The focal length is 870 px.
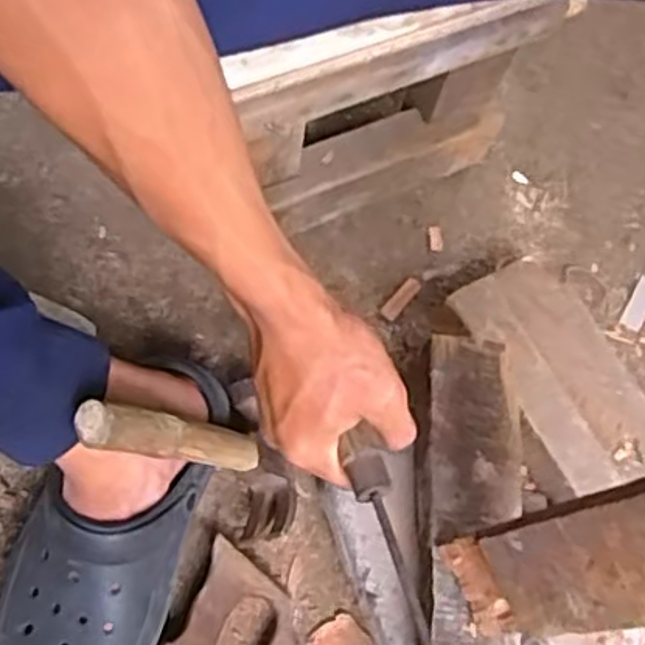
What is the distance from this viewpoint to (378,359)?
17.94 inches

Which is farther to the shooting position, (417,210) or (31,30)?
(417,210)

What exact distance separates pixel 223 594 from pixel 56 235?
324 mm

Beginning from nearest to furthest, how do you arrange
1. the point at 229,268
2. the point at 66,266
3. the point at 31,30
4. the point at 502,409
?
the point at 31,30 < the point at 229,268 < the point at 502,409 < the point at 66,266

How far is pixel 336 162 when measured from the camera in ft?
2.270

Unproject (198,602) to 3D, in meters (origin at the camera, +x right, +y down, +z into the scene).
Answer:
(-0.088, 0.198, 0.596)

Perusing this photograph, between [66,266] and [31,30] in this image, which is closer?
[31,30]

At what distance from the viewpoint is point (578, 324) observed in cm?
71.2

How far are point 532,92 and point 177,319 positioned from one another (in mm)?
379

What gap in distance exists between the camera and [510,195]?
0.789m

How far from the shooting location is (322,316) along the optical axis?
1.473ft

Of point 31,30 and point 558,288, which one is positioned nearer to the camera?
point 31,30

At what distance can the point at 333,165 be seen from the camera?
692 millimetres

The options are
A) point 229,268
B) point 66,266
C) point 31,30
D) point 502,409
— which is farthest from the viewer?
point 66,266

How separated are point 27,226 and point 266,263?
0.365 metres

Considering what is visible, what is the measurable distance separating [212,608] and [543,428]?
27.3cm

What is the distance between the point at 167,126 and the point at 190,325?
379 mm

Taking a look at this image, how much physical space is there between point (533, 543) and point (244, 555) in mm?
244

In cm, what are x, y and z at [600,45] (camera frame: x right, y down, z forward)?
(25.5, -25.2, 85.6)

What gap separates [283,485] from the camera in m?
0.640

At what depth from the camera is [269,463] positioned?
63.9 cm

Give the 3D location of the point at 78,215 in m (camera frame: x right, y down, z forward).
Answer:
(-0.205, -0.088, 0.733)

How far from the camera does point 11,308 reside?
451mm
